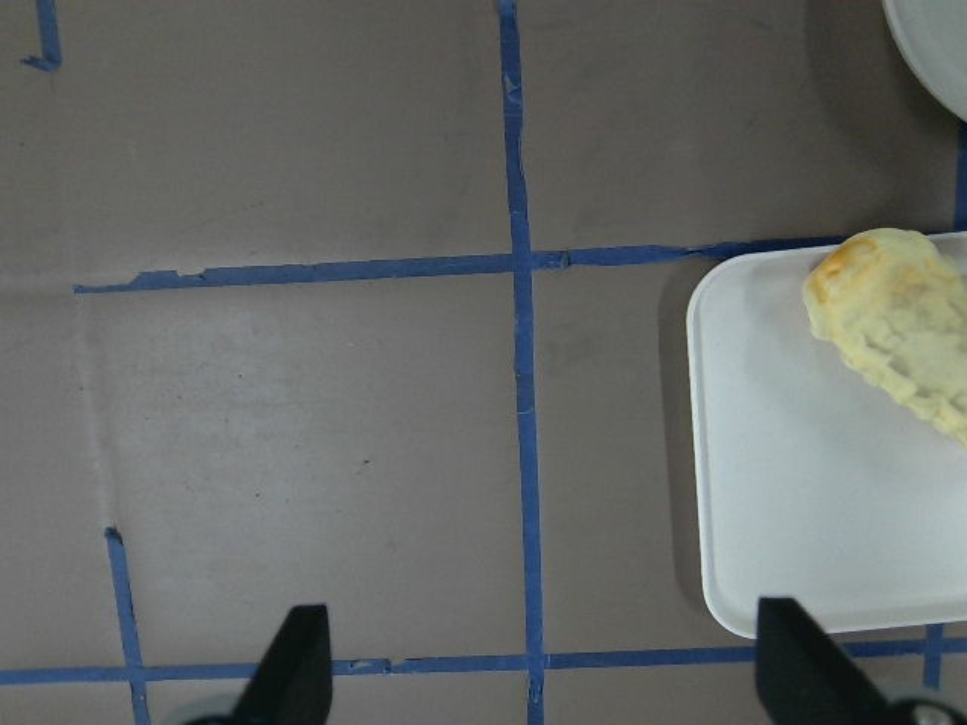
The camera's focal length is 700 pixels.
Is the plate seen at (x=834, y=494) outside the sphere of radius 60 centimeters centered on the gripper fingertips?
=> No.
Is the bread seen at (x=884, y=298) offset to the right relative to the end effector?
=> Yes.
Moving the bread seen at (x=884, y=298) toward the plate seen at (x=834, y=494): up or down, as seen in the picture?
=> Down.
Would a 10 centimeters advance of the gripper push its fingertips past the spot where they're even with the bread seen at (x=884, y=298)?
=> No.
